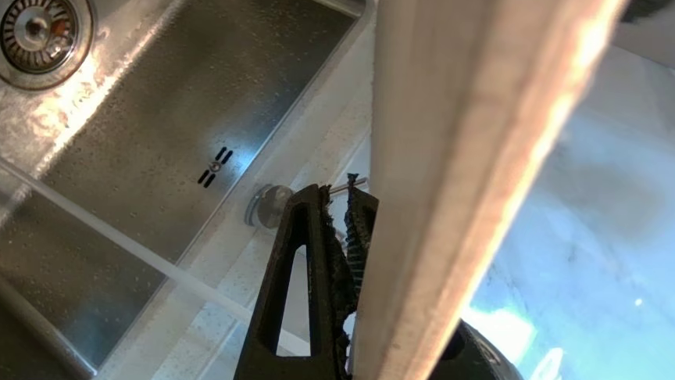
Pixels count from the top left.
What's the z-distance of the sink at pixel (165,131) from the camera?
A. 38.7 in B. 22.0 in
B
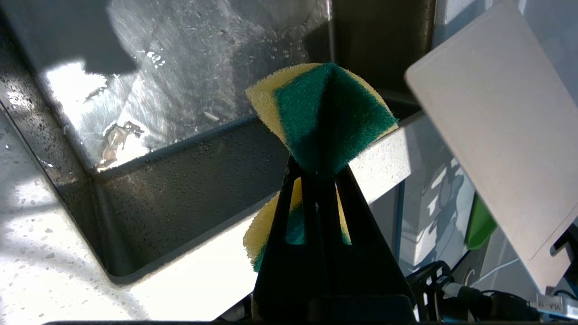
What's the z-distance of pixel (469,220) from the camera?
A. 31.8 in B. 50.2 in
A
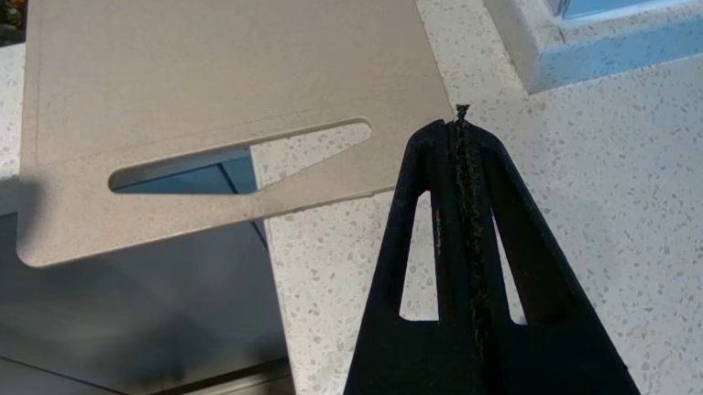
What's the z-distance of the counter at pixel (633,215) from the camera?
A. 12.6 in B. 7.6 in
A
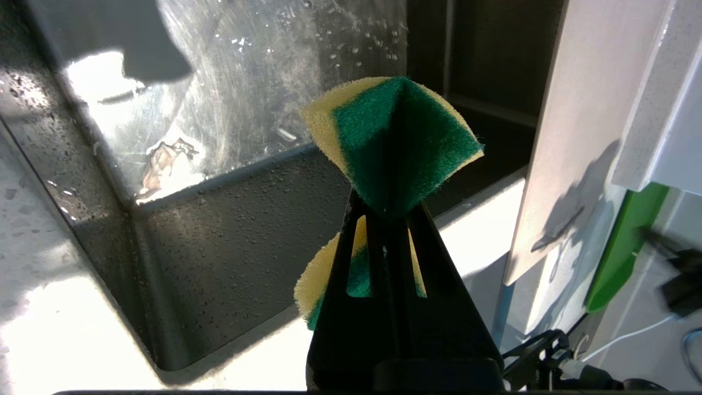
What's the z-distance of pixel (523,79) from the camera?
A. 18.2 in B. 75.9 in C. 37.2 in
A
